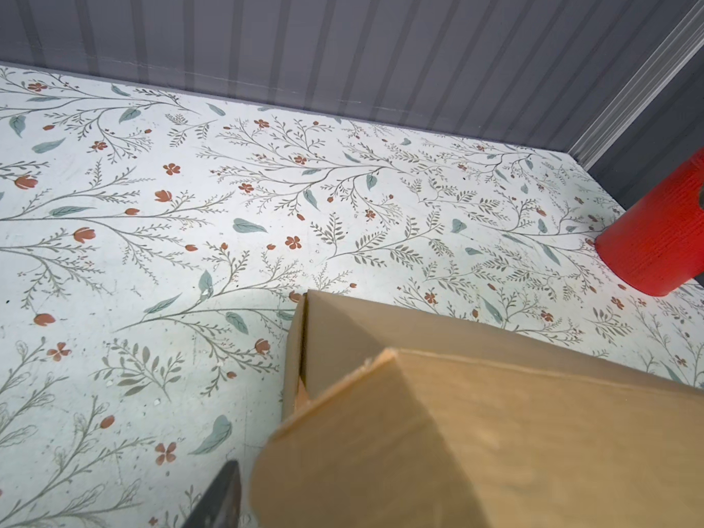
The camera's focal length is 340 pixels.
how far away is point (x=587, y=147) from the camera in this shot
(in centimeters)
The camera is 77.0 centimeters from point (x=587, y=147).
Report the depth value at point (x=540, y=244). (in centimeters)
Estimated at 48.0 centimeters.
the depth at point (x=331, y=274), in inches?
I'd say 12.6 inches.
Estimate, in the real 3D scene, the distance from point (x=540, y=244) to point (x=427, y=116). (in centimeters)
It's about 28.1 centimeters.
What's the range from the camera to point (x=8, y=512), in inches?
Somewhere near 5.8 inches.
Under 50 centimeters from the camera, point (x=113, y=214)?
yep
